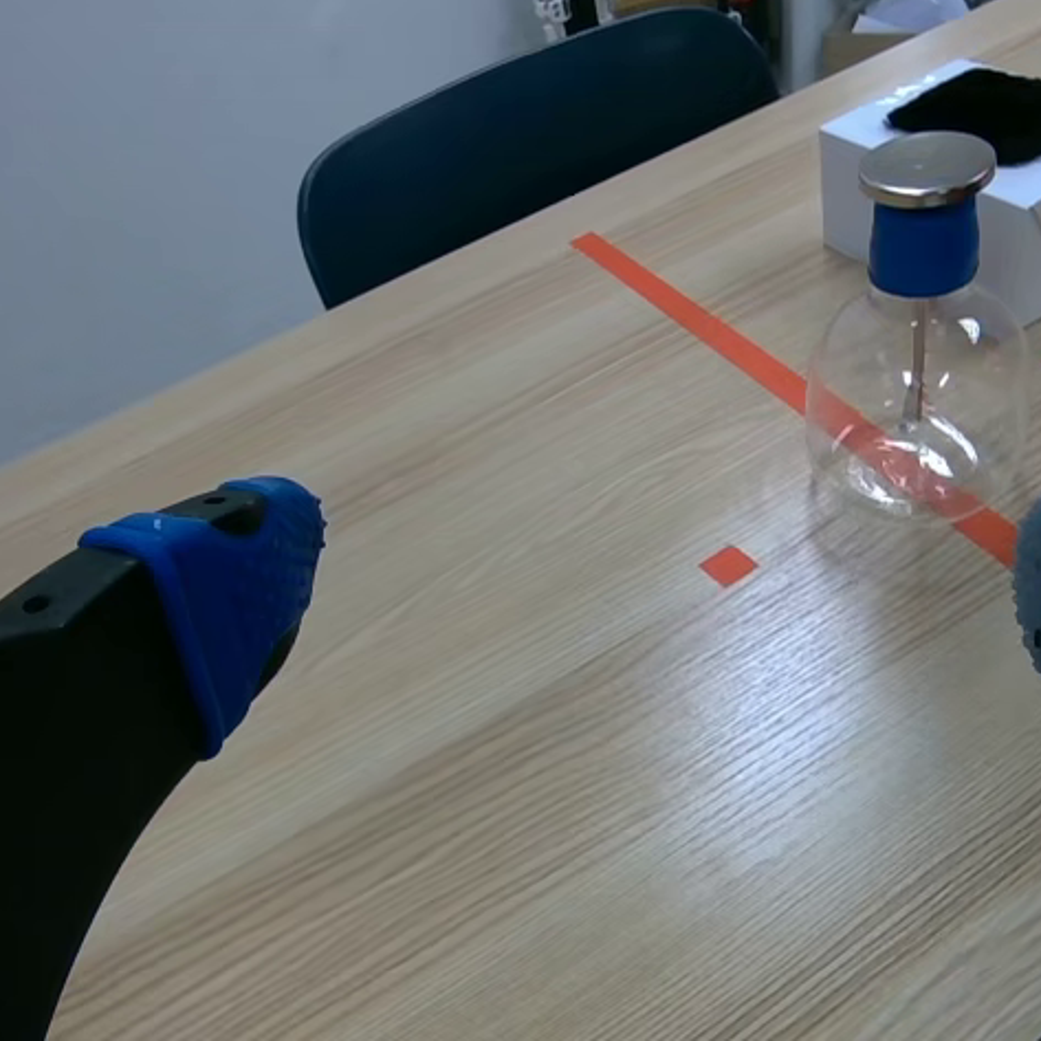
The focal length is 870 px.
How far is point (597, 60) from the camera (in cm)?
71.9
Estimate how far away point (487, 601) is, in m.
0.413
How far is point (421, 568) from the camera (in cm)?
43.7
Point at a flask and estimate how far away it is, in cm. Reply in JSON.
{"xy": [916, 379], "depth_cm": 33.9}
